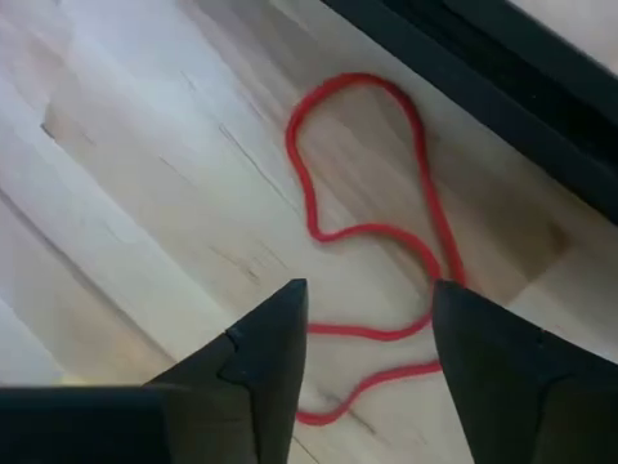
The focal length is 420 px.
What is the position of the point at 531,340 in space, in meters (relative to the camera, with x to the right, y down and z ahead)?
(0.038, 0.019, 0.069)

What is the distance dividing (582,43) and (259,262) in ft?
0.333

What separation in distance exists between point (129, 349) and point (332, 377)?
0.088 metres

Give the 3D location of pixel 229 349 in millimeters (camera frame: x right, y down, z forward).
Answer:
(-13, 19, 69)

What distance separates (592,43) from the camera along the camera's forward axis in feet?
0.270

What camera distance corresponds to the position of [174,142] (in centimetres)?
14.0

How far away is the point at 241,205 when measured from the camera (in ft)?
0.435

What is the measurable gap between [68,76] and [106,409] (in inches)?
6.10

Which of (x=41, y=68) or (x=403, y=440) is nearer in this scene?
(x=403, y=440)

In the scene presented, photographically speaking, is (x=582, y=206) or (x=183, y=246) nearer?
(x=582, y=206)

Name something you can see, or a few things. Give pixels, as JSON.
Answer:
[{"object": "red rubber band", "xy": [366, 228]}]

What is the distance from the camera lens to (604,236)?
3.52 inches

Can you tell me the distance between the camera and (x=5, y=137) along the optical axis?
0.179 metres

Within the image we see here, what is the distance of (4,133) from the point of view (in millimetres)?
179

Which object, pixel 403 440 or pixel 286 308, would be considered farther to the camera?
pixel 403 440

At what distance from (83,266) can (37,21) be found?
92 millimetres

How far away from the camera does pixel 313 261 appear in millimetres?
125

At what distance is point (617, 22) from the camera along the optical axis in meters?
0.079
